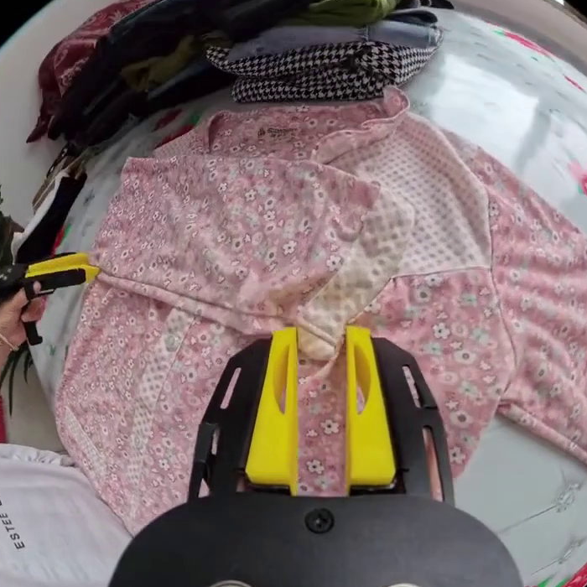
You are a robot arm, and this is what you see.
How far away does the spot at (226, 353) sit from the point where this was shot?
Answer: About 17.4 cm
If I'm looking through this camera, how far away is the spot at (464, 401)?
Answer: About 11.0 cm
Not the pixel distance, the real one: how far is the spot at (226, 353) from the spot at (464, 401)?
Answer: About 17.1 cm
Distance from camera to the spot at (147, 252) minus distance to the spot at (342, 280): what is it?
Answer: About 8.1 cm
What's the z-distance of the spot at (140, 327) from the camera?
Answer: About 22.0 cm
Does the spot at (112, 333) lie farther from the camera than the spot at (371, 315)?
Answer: Yep
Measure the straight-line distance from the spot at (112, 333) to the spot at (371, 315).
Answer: About 28.4 cm
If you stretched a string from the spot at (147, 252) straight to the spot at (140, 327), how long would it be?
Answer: About 8.1 cm
